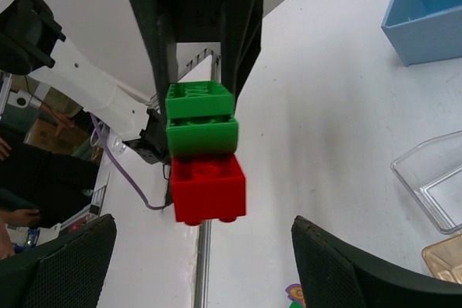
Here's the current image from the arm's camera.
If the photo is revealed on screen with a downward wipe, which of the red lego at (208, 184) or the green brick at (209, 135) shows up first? the green brick
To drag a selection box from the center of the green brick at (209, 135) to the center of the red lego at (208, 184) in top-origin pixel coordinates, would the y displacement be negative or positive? positive
